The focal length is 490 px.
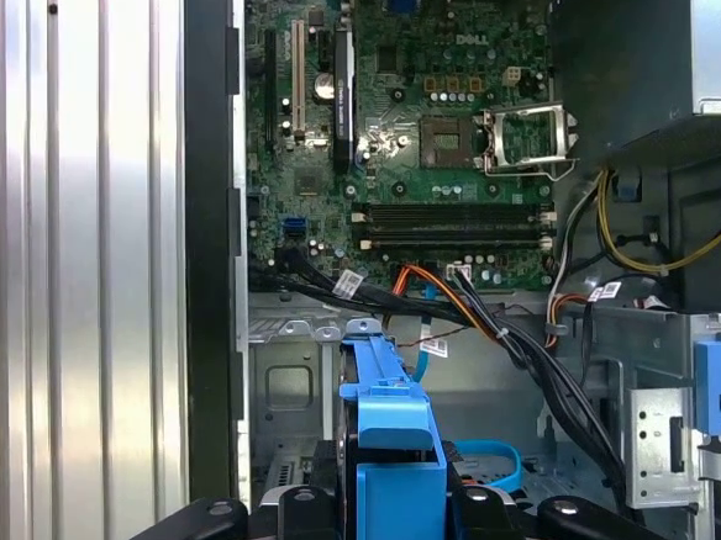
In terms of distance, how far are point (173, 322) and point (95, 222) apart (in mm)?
101

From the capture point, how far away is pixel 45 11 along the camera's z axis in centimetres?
38.8

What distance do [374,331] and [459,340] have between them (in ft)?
0.617

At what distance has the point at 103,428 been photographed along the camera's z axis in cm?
37.9

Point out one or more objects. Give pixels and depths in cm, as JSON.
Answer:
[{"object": "blue bracket", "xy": [389, 430], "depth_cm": 11.7}]

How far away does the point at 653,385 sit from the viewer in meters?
0.278

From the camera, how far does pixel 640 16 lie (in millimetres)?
301

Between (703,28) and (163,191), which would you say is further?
(163,191)

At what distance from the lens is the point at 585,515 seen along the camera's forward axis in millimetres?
109

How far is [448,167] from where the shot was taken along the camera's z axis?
0.389 metres

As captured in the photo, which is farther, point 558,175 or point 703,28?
point 558,175

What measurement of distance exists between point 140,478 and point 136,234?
7.67 inches

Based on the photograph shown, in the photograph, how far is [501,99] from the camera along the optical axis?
396mm

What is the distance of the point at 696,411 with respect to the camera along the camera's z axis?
249mm

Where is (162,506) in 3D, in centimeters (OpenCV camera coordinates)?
(-15.8, 18.9, 38.1)

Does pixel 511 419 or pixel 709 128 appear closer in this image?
pixel 709 128

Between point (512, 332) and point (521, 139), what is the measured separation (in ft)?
0.527

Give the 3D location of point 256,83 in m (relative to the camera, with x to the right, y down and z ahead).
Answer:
(-0.081, -0.145, 0.379)
